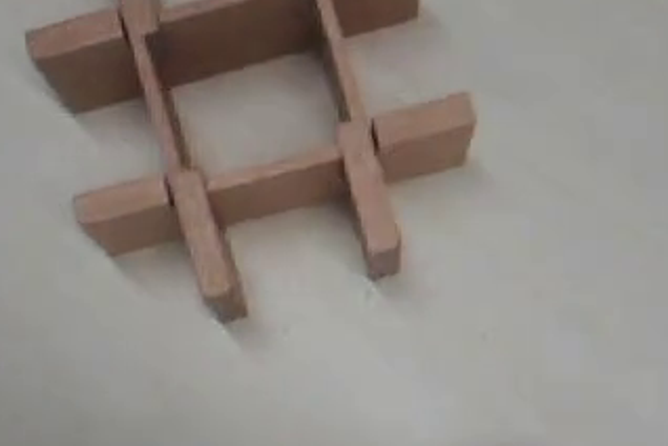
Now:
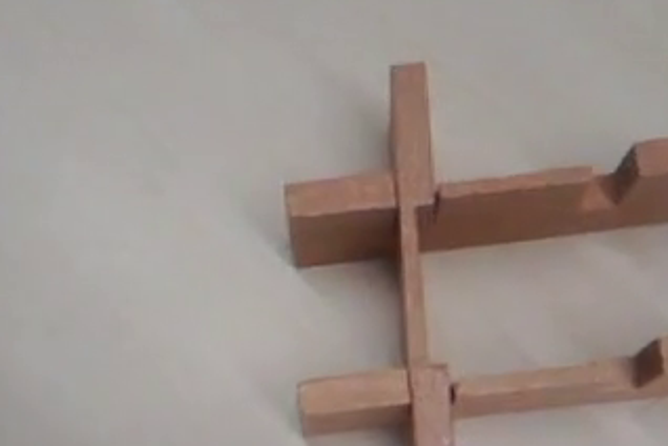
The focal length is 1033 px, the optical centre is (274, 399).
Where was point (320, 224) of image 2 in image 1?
[66, 64]
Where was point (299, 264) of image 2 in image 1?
[73, 108]
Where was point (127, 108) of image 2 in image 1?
out of view
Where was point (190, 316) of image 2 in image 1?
out of view
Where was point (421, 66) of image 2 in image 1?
out of view
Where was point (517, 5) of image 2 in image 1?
out of view
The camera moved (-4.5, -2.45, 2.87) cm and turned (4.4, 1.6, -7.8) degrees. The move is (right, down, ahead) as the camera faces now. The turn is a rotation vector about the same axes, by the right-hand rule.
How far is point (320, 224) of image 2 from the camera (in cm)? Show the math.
Match in image 1: (66, 64)
Lens distortion: small
Corrected for the turn = (66, 64) rotated by (-4.4, -1.6, 7.8) degrees = (82, 122)
Shift in x = 82 - 320 = -238 px
Pixels from centre = 82 - 274 = -192 px
Depth = (focal length · move right - pixels from centre · move ahead) / shift = (1033 · (-4.5) - (-192) · 2.87) / (-238) = (-4648.5 - (-551.04)) / (-238) = -4097.46 / (-238) = 17.2 cm
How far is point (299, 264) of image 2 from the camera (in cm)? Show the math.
Match in image 1: (73, 108)
Lens distortion: small
Corrected for the turn = (73, 108) rotated by (-4.4, -1.6, 7.8) degrees = (83, 164)
Shift in x = 83 - 299 = -216 px
Pixels from centre = 83 - 274 = -191 px
Depth = (focal length · move right - pixels from centre · move ahead) / shift = (1033 · (-4.5) - (-191) · 2.87) / (-216) = (-4648.5 - (-548.17)) / (-216) = -4100.33 / (-216) = 19.0 cm
